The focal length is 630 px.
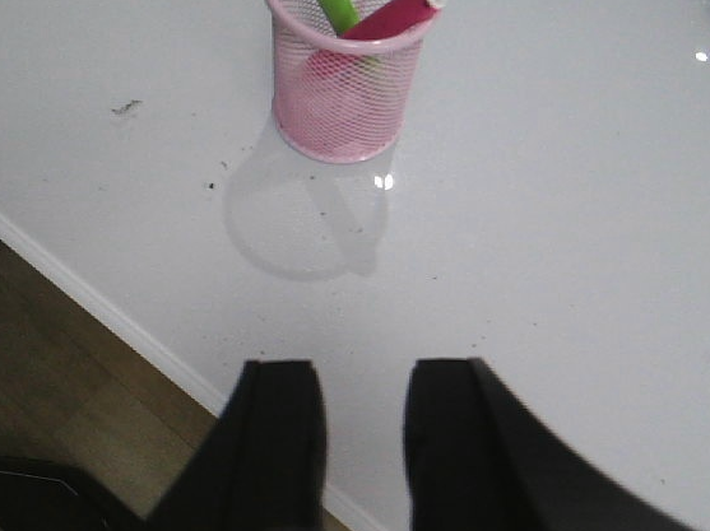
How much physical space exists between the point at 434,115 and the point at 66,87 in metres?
0.23

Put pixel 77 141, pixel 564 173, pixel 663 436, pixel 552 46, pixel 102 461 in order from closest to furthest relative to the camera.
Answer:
pixel 663 436
pixel 77 141
pixel 564 173
pixel 552 46
pixel 102 461

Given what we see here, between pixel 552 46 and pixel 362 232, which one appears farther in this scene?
pixel 552 46

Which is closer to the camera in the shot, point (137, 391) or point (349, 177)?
point (349, 177)

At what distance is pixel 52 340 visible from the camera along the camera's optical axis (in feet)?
3.63

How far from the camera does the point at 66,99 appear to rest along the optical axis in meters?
0.37

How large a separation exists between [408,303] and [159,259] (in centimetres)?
13.5

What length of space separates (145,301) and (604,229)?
26.3 centimetres

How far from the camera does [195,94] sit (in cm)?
38.3

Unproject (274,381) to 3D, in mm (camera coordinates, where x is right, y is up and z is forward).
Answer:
(-13, -19, 106)

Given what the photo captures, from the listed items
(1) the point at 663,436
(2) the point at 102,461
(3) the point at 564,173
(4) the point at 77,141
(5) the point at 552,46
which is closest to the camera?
(1) the point at 663,436

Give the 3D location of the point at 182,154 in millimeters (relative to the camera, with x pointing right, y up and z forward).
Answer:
(-100, 65, 364)

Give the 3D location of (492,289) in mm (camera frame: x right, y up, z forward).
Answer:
(76, -13, 349)

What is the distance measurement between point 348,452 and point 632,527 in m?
0.24

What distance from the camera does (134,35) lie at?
398 mm

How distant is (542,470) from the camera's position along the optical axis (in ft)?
0.27

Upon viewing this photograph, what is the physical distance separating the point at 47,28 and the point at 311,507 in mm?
407

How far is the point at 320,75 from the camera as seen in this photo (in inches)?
12.24

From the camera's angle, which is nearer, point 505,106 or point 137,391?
point 505,106

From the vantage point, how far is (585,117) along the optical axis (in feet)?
1.34

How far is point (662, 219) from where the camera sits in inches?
15.01

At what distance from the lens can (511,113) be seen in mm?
403

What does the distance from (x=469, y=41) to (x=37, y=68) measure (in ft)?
0.91
